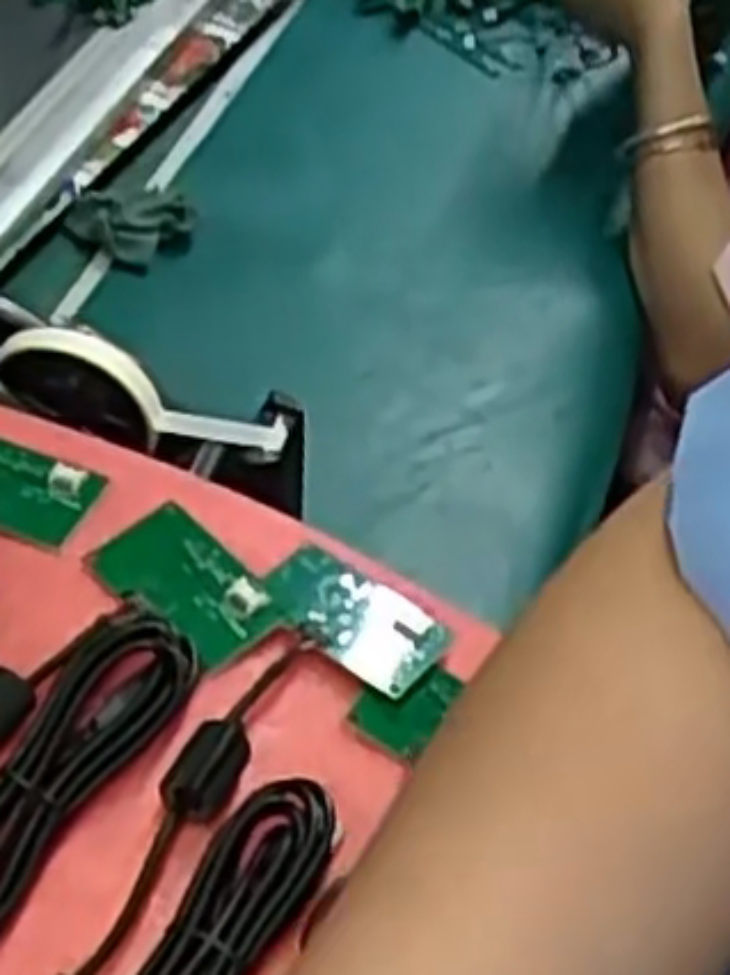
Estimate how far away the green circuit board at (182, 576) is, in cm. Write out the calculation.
Opposite edges: (124, 530), (249, 646)
Actual size ~ 6.4 cm
Size in the image = sqrt((249 - 124)**2 + (646 - 530)**2) = 171 px
Focal length ~ 1550 px
Depth = focal length * actual size / size in the image = 1550 * 6.4 / 171 = 58.0 cm
